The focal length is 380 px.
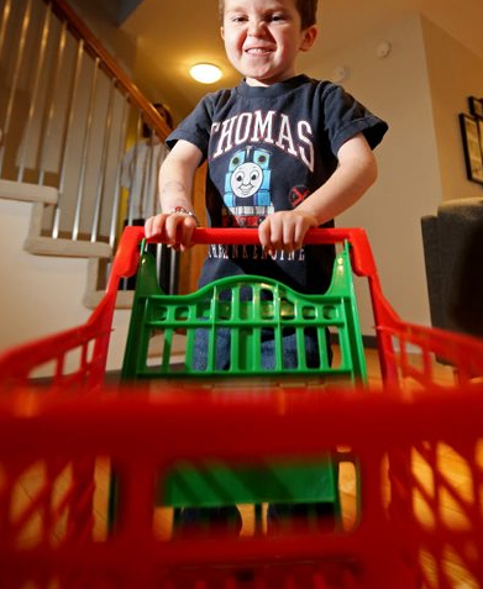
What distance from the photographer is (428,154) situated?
7.39 ft

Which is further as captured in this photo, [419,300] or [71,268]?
[419,300]

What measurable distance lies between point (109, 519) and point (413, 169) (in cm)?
253

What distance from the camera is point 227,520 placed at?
0.52 m

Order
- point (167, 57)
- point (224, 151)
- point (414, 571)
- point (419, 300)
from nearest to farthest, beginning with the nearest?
1. point (414, 571)
2. point (224, 151)
3. point (419, 300)
4. point (167, 57)

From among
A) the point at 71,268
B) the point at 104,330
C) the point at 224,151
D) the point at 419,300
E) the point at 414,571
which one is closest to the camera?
the point at 414,571

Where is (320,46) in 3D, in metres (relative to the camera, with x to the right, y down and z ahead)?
(0.61, -1.92, 2.73)

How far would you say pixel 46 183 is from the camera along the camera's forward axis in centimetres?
257

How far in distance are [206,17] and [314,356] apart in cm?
303

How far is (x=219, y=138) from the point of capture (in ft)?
2.10

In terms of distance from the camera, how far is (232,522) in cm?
52

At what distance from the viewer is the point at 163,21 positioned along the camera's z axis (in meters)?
2.77

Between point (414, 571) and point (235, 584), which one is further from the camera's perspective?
point (235, 584)

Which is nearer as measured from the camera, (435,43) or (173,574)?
(173,574)

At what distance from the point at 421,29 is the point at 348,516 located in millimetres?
2904

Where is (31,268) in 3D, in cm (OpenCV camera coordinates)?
(-80, -11, 151)

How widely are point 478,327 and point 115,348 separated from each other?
1352mm

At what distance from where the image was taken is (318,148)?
59 centimetres

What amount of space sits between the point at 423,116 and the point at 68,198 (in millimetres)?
2439

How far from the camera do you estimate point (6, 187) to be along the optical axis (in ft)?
4.81

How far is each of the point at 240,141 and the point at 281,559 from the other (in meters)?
0.56

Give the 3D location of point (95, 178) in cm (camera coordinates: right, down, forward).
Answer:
(-105, -85, 276)

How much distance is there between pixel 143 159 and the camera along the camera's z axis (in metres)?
2.42
